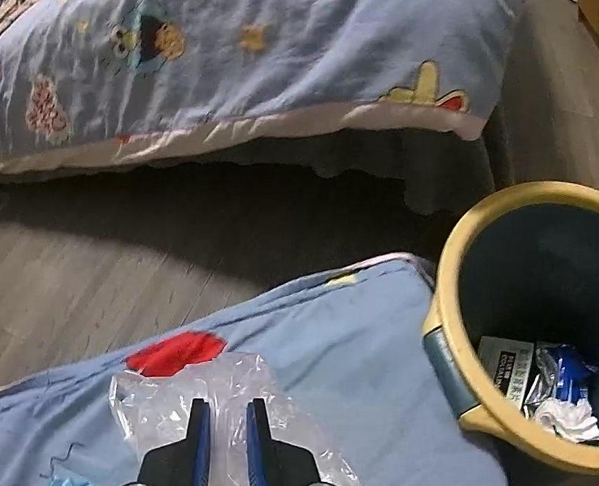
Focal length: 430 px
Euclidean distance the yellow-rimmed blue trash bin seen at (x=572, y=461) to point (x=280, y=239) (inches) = 24
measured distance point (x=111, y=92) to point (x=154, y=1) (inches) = 7
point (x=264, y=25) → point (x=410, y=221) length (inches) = 16
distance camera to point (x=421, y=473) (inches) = 10
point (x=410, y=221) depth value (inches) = 28
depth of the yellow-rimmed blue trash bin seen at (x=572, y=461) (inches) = 8
